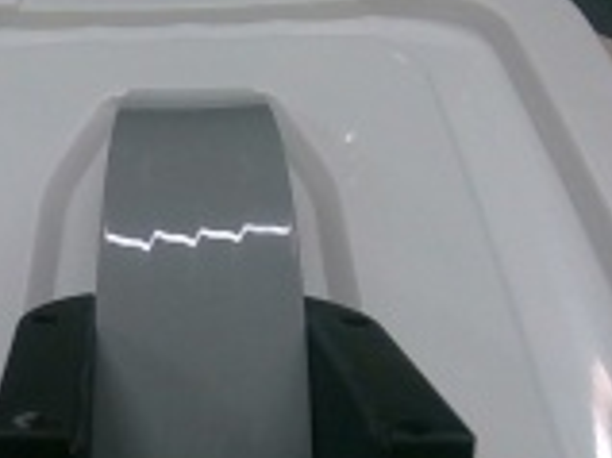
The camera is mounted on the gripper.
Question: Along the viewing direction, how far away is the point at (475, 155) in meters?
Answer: 0.173 m or so.

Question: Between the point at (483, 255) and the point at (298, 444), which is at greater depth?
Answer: I'd go with the point at (483, 255).

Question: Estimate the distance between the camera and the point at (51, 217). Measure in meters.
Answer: Close to 0.151 m.

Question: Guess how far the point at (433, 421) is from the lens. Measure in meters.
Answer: 0.073 m or so.

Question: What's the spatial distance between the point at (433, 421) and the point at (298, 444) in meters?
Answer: approx 0.018 m

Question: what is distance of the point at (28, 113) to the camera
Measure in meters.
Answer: Approximately 0.170 m.

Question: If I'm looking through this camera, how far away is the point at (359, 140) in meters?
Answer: I'd estimate 0.174 m.

